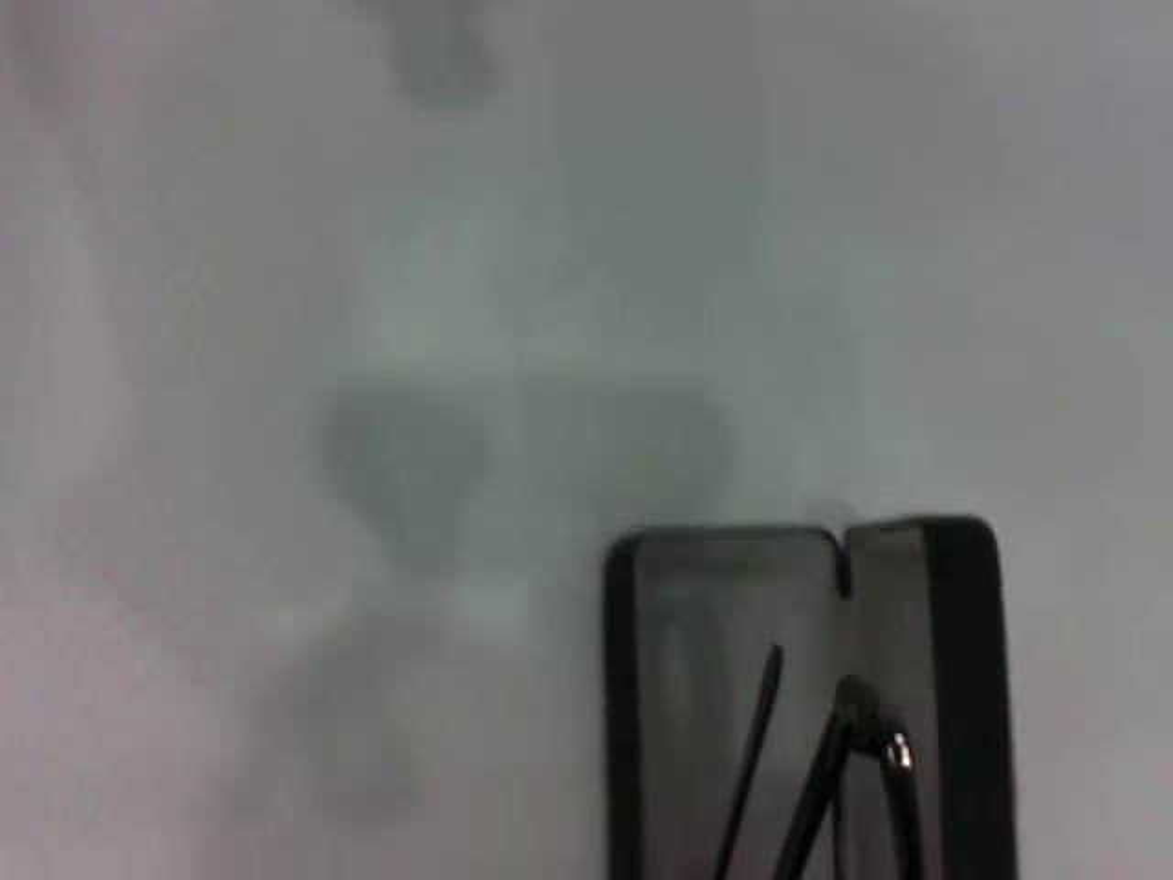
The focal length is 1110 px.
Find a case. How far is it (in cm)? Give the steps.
Pixel: (642, 715)
Endpoints: (604, 707), (1006, 697)
Span in pixels = √((1006 - 604)² + (707 - 697)²) = 402 px
Actual span ≈ 9.2 cm
Distance from the camera = focal length · actual span / span in pixels = 1110 · 9.2 / 402 = 25.4 cm
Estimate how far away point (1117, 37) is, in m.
0.397
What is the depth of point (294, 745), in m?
0.233
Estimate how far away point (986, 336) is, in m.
0.350
